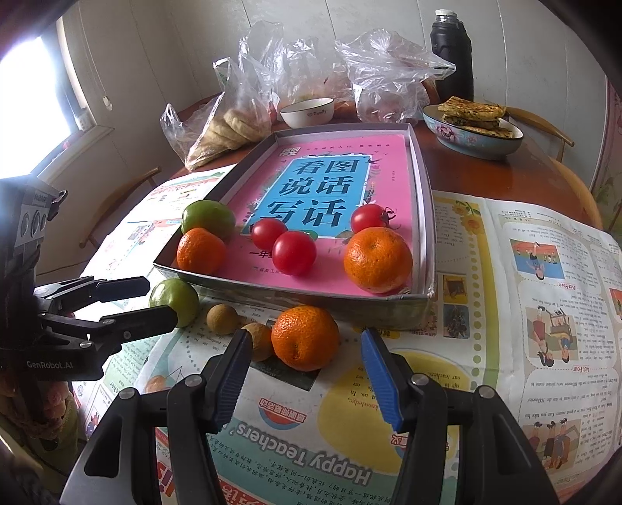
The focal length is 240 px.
the tangerine width across: 3.8 cm
the tangerine depth from viewpoint: 12.2 cm
